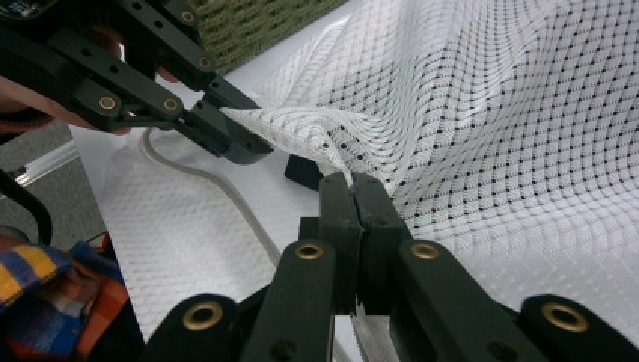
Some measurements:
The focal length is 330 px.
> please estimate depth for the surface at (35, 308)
approx. 0.230 metres
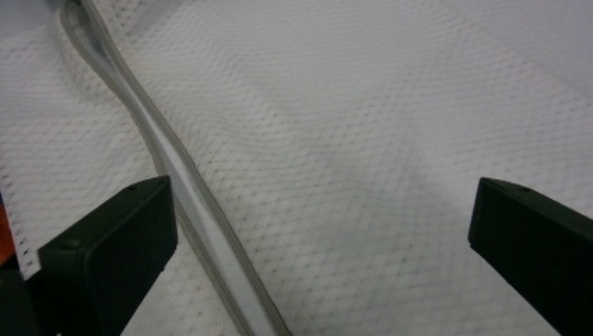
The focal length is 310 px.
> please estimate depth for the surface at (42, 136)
approx. 0.182 metres
